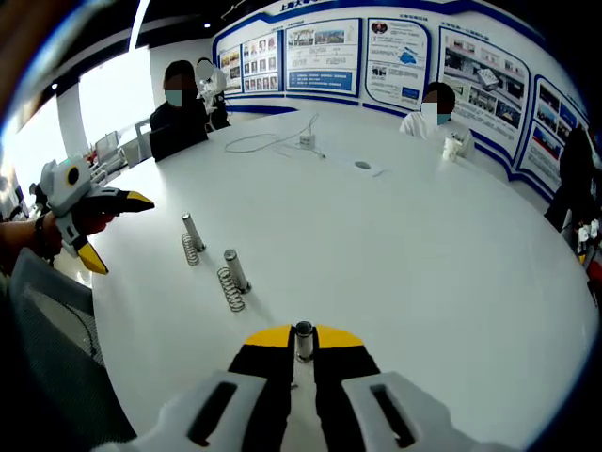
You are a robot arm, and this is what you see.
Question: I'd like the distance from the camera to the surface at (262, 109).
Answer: 289.0 centimetres

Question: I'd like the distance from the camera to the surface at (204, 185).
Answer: 36.9 centimetres

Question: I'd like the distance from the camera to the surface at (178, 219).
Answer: 28.9 centimetres

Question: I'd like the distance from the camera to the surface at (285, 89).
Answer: 236.9 centimetres

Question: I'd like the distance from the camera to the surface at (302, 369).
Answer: 14.3 centimetres

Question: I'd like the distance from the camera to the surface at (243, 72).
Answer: 264.5 centimetres

